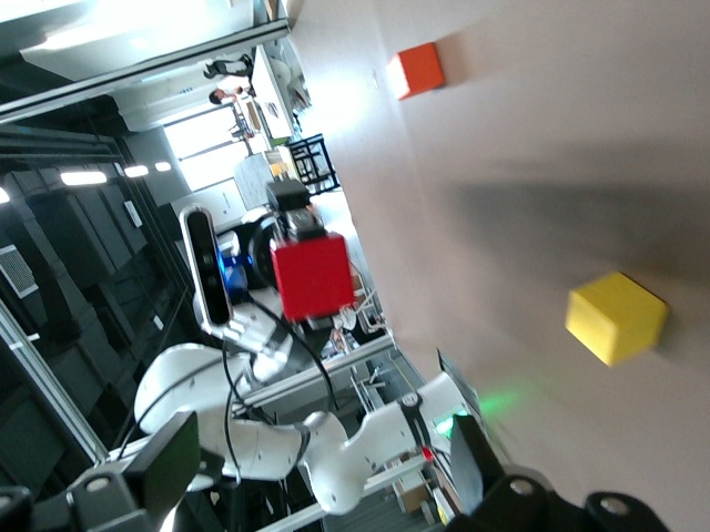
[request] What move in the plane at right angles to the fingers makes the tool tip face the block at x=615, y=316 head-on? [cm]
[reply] Just 21.0 centimetres right and 0.3 centimetres up.
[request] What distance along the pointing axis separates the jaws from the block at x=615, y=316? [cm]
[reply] I'd say 16.3 centimetres.
